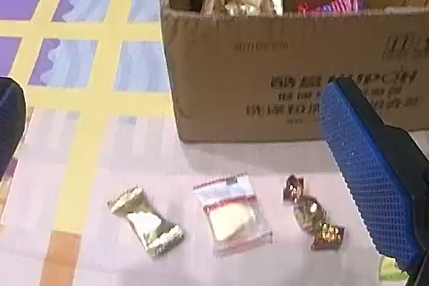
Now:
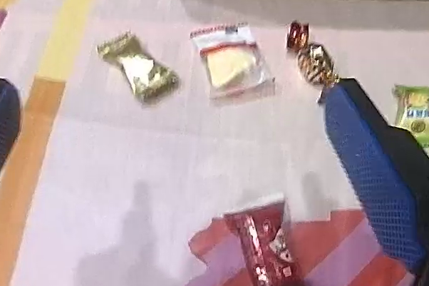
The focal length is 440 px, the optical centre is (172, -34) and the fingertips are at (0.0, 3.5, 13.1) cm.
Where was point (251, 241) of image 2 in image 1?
out of view
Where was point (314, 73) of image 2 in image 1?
[309, 223]
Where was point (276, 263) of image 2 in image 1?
out of view
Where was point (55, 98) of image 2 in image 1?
[73, 251]
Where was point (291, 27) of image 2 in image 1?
[287, 181]
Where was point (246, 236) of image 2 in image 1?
out of view
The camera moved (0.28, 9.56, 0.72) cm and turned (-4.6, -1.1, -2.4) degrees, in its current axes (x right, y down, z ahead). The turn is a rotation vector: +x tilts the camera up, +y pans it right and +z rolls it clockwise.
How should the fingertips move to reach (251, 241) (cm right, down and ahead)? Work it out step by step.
Match in image 1: out of view, so can't triangulate
Depth: about 19.0 cm
Right of the camera: about 4.0 cm
Down from the camera: about 14.0 cm
Offset = (right, down, depth) - fingertips = (4.0, 14.0, 19.0) - (0.0, 3.5, 13.1) = (4.0, 10.5, 5.9) cm
Between the fingers? no
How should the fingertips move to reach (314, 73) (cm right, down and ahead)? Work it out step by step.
Match in image 1: (309, 223)
Lens distortion: too large to triangulate
Depth: about 26.5 cm
Right of the camera: about 9.1 cm
Down from the camera: about 6.8 cm
Offset = (right, down, depth) - fingertips = (9.1, 6.8, 26.5) - (0.0, 3.5, 13.1) = (9.1, 3.3, 13.4) cm
Between the fingers? no
